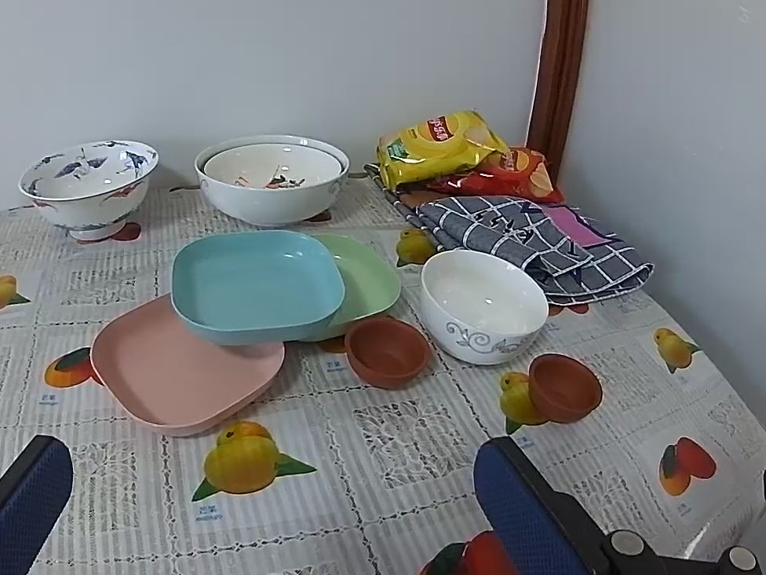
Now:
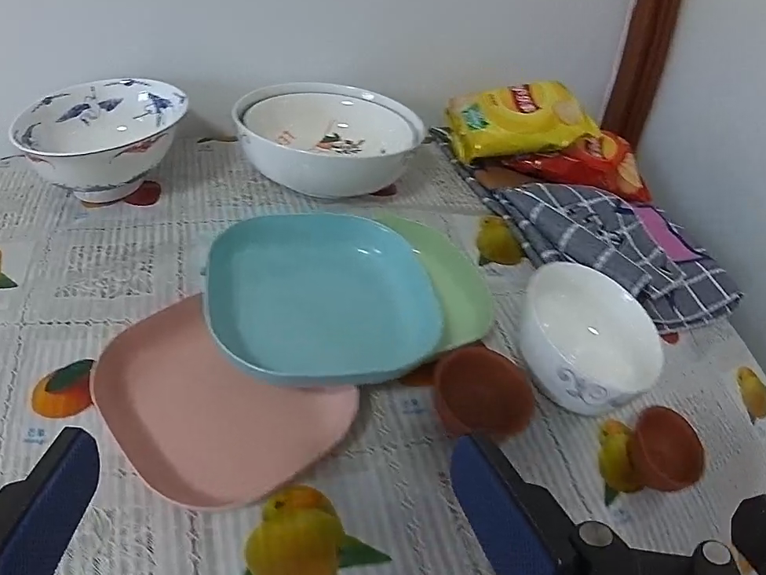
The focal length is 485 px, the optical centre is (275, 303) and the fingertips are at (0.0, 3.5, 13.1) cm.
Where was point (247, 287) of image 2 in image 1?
[203, 282]
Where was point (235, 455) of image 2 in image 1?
[197, 400]
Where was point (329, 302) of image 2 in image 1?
[264, 291]
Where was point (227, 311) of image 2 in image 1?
[188, 298]
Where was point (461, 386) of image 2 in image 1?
[371, 347]
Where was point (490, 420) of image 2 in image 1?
[398, 372]
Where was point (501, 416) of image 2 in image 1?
[408, 369]
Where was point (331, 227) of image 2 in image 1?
[266, 240]
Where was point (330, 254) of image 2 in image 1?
[266, 259]
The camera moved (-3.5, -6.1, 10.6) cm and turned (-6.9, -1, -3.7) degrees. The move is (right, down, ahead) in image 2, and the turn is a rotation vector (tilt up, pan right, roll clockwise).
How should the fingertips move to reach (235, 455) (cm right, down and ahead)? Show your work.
Same point in image 1: (197, 400)
Lens distortion: small
Without the rotation = (197, 400) rotated by (6.9, 1, 3.7) degrees = (203, 335)
Shift in y = 335 - 455 = -120 px
Pixels from centre = 335 - 303 = 32 px
Depth = (focal length * move down - pixels from centre * move ahead) / shift = (485 * (-6.1) - 32 * 10.6) / (-120) = (-2958.5 - 339.2) / (-120) = -3297.7 / (-120) = 27.5 cm
Right of the camera: about -2.3 cm
Down from the camera: about 8.9 cm
From the fingertips = (right, down, depth) - fingertips = (-2.3, 8.9, 27.5) - (0.0, 3.5, 13.1) = (-2.3, 5.4, 14.4) cm
Between the fingers? no
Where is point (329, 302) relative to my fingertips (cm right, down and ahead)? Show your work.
Same point in image 1: (264, 291)
Lens distortion: small
Without the rotation = (264, 291) rotated by (6.9, 1, 3.7) degrees = (275, 232)
Shift in y = 232 - 302 = -70 px
Pixels from centre = 232 - 303 = -71 px
Depth = (focal length * move down - pixels from centre * move ahead) / shift = (485 * (-6.1) - (-71) * 10.6) / (-70) = (-2958.5 - (-752.6)) / (-70) = -2205.9 / (-70) = 31.5 cm
Right of the camera = (x - centre x) * depth / focal length = (329 - 275) * 31.5 / 485 = 3.5 cm
Down from the camera = (y - centre y) * depth / focal length = (302 - 303) * 31.5 / 485 = -0.1 cm
From the fingertips = (right, down, depth) - fingertips = (3.5, -0.1, 31.5) - (0.0, 3.5, 13.1) = (3.5, -3.6, 18.4) cm
Between the fingers? no
